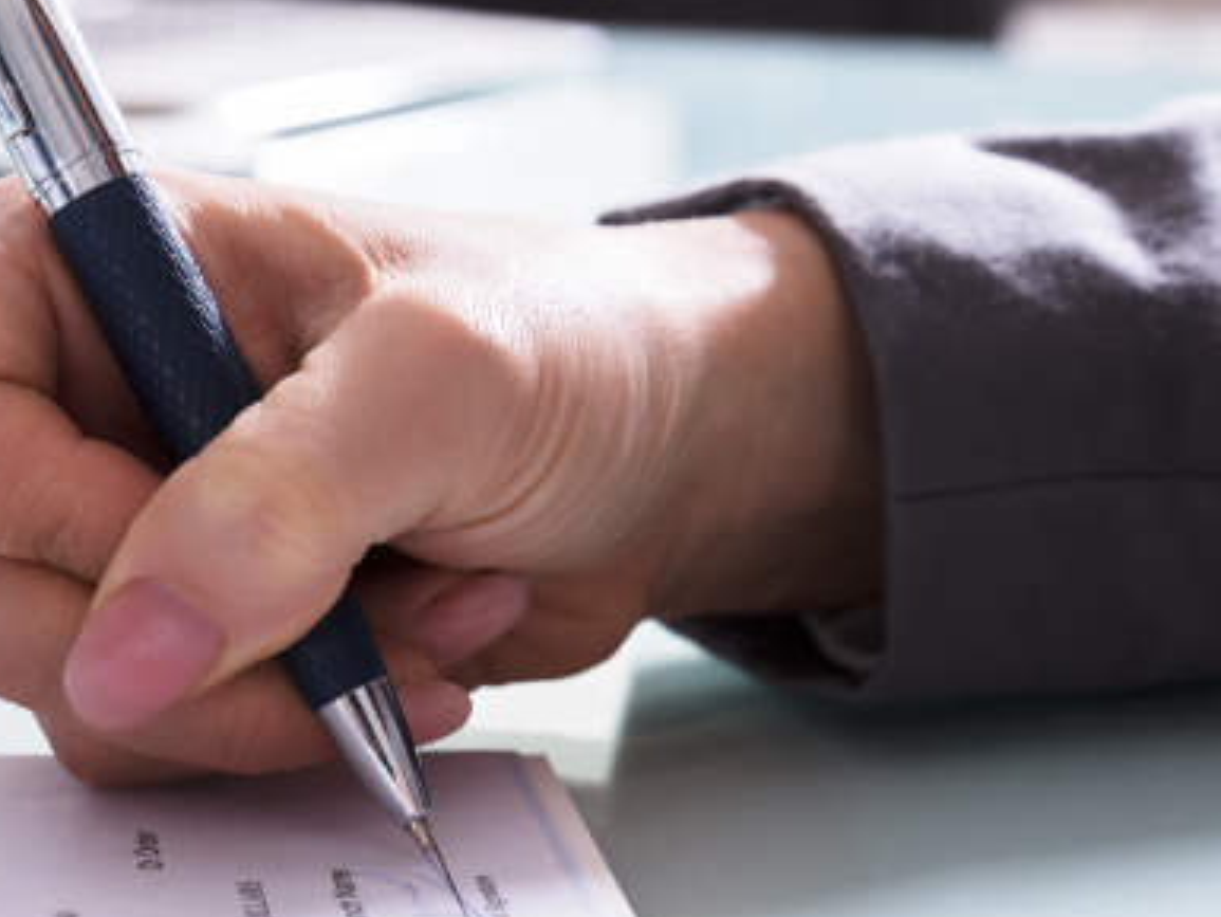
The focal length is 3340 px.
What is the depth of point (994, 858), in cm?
28.3
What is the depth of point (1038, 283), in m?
0.315
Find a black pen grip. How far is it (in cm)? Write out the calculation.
Pixel: (185, 379)
Endpoints: (96, 188), (350, 690)
Apparent span = √((350 - 96)² + (690 - 188)²) = 563 px
Physical span ≈ 4.7 cm
Depth = focal length · physical span / apparent span = 3340 · 4.7 / 563 = 27.9 cm
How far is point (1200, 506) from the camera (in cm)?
31.4
